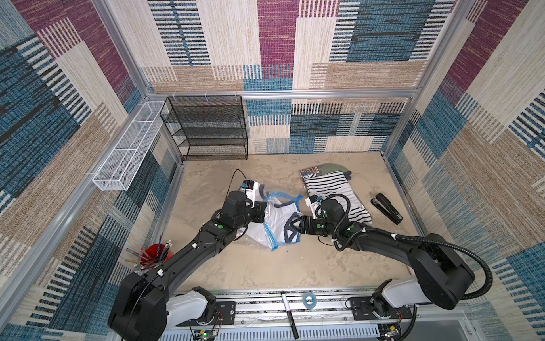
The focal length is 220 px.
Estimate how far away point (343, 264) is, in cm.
85.4
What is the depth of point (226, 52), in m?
0.830
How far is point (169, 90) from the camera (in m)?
0.950
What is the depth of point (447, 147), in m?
0.821
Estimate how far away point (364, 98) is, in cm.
100.6
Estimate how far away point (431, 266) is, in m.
0.443
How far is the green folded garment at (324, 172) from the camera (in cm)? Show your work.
Edge pixels: (299, 171), (350, 172)
Physical size: about 26.5 cm
Size in pixels = sqrt((350 - 299)^2 + (172 - 171)^2) = 51 px
Depth = focal length * physical size / size in pixels = 220 * 26.5 / 51 = 114.3 cm
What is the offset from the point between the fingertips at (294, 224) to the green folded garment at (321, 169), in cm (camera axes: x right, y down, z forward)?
16.2, -22.6, 25.9
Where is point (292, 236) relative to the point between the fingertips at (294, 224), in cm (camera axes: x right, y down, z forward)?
-0.6, 5.1, 0.8
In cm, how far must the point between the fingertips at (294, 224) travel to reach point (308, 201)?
11.3
